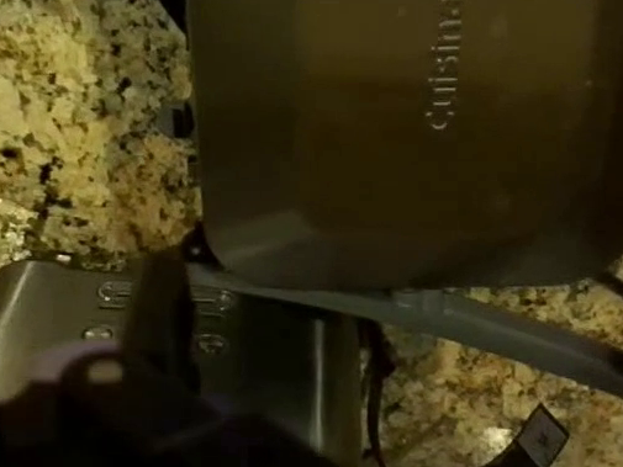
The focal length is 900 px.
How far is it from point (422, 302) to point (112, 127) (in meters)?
0.24

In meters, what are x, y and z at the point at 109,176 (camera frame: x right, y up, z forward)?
(-0.136, 0.038, 0.598)

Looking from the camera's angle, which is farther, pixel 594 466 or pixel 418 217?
pixel 594 466

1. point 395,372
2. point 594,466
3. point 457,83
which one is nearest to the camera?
point 457,83

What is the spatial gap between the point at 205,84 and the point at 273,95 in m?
0.03

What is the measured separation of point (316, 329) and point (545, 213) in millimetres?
204

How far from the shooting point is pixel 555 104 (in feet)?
1.34

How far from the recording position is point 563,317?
25.67 inches

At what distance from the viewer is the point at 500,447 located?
72.1 centimetres

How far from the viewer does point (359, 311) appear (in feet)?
1.60

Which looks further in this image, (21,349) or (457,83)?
(21,349)

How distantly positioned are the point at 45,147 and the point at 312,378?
23.1 cm

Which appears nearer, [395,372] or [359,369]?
[359,369]

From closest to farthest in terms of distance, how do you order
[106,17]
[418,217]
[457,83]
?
1. [457,83]
2. [418,217]
3. [106,17]

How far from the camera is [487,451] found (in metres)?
0.72

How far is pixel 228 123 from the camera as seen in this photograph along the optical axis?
1.382ft

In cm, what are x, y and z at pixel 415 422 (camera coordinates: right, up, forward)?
(7.9, -14.6, 70.7)

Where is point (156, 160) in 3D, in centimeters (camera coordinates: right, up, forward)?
(-10.3, 4.8, 59.1)

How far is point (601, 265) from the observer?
18.51 inches

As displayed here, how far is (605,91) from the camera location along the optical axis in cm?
40.8

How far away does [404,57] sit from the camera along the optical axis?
15.40 inches

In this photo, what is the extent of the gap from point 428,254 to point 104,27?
0.25 metres

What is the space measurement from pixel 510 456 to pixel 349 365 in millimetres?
199
